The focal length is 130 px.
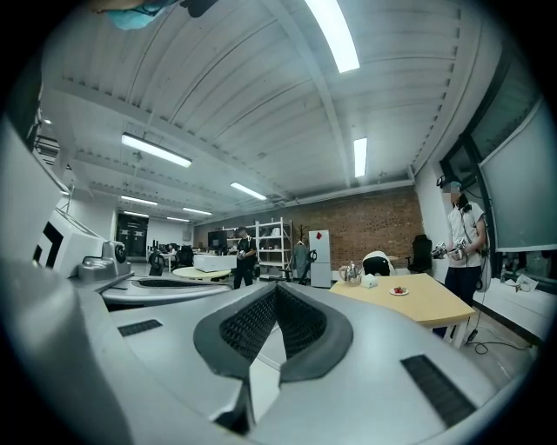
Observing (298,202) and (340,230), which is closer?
(340,230)

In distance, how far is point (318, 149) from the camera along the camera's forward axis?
86.14 inches

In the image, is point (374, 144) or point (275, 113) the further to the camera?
point (374, 144)

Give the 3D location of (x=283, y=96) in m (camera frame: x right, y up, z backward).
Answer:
(0.054, 1.453, -1.223)

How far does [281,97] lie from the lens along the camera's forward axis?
1233 millimetres

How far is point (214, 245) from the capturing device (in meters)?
4.47

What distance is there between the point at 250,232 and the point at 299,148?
11.922 ft

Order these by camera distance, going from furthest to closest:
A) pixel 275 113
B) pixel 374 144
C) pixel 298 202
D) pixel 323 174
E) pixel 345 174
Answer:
pixel 298 202 > pixel 323 174 > pixel 345 174 > pixel 374 144 > pixel 275 113

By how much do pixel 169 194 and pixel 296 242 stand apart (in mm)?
4645

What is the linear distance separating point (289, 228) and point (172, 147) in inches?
148.14

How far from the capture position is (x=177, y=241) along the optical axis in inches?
214.01

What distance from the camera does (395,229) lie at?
274.9 cm

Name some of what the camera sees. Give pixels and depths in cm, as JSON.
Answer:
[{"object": "ceiling", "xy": [260, 103], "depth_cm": 130.7}]

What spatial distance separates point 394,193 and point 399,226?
903 millimetres

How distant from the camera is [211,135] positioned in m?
1.72

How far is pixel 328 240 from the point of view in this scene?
3115 mm

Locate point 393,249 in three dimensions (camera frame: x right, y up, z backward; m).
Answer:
(2.971, -0.801, -2.701)

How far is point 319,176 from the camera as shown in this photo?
3.19m
